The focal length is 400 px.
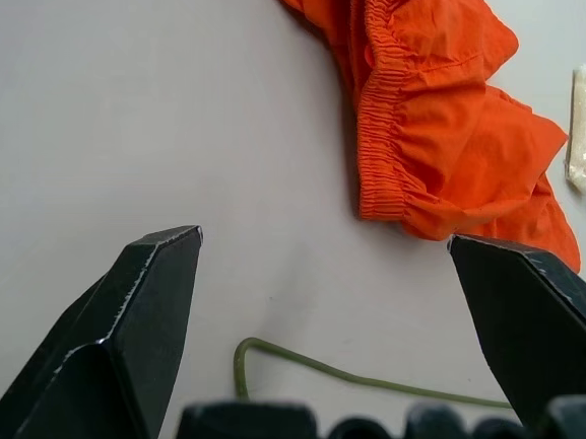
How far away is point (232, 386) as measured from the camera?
15.5 centimetres

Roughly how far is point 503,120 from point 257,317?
0.195m

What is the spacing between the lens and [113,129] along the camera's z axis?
153 mm

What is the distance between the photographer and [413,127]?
214 mm

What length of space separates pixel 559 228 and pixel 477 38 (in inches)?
6.91

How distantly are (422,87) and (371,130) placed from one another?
0.114 ft

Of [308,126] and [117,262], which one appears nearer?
[117,262]

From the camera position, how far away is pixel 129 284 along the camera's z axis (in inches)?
2.59

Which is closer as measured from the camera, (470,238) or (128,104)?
(470,238)

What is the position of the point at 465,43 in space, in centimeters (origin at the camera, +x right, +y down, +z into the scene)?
(9.9, -10.2, 22.6)

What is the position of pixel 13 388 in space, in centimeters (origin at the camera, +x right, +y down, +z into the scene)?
(-3.7, 2.2, 5.3)

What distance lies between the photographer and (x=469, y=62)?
221 mm

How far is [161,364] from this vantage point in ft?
0.237

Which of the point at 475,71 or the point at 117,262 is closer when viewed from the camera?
the point at 117,262

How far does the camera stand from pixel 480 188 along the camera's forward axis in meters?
0.234

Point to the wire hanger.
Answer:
[335, 372]

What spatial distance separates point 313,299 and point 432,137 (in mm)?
106

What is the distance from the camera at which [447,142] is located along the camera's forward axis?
21.2 cm
